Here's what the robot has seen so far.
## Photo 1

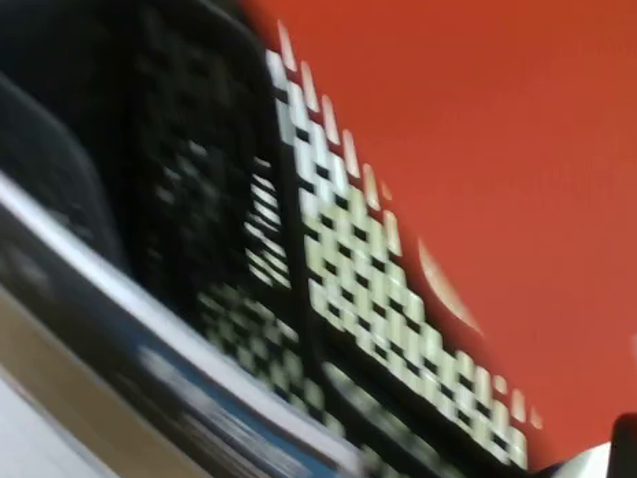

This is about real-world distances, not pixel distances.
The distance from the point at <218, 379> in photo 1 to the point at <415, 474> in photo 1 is 10 inches.
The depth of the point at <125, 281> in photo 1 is 8 inches.
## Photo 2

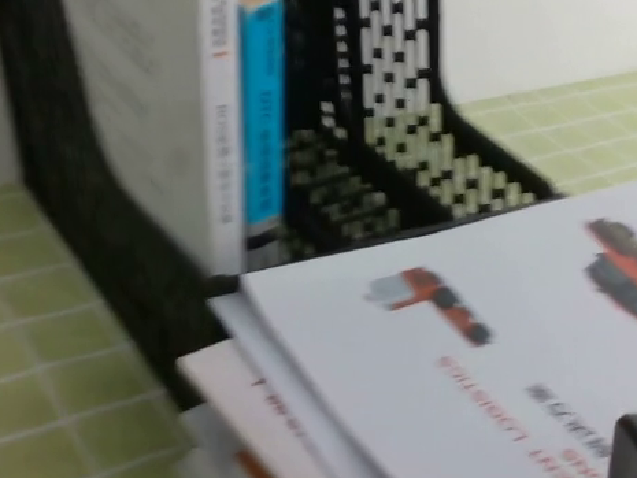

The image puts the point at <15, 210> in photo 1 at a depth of 8 inches.
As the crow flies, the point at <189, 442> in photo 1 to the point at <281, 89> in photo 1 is 6 inches.
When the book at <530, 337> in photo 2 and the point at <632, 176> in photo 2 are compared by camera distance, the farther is the point at <632, 176> in photo 2.
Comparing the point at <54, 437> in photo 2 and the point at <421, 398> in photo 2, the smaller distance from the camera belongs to the point at <421, 398> in photo 2.
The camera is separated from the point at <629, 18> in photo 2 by 35 inches.
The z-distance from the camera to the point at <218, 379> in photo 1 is 7 inches.
